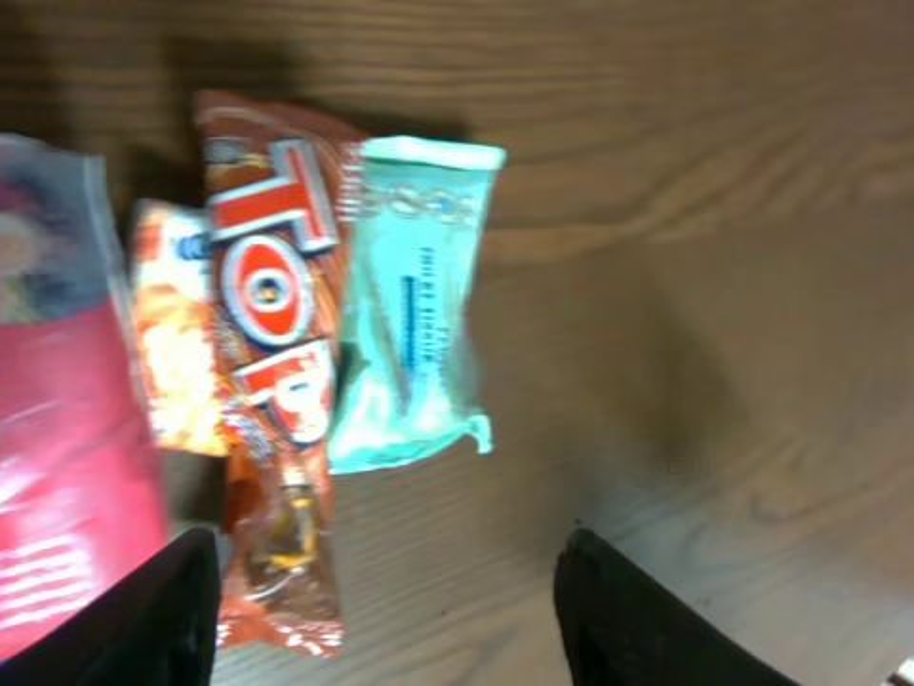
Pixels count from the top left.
The package at (408, 406) lies at roughly twenty-two centimetres from the camera.
In the camera picture, the vertical way to aim at the packet at (277, 145) is up.
To grasp the packet at (277, 145), the jaws have to slide left.
Seen from the wrist camera, the package at (408, 406) is offset from the fingertips by one centimetre right.
In the pointing direction, the distance still to close between the jaws and the packet at (277, 145) is eleven centimetres.
